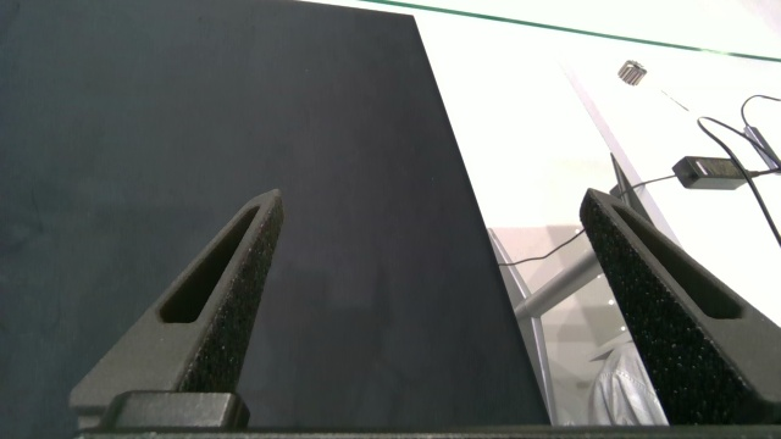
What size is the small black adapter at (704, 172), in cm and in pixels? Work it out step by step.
Real size: about 11.4 cm
Endpoints: (674, 171), (742, 174)
Size in the image = sqrt((742 - 674)^2 + (174 - 171)^2) = 68 px
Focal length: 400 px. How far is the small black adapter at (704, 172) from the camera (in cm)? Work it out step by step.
Distance from the camera = focal length * real size / size in the image = 400 * 11.4 / 68 = 67.1 cm
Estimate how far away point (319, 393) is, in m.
0.357
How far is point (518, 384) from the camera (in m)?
0.400
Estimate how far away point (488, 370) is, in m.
0.402
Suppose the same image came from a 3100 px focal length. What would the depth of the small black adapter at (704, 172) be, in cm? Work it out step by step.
Distance from the camera = focal length * real size / size in the image = 3100 * 11.4 / 68 = 519.7 cm
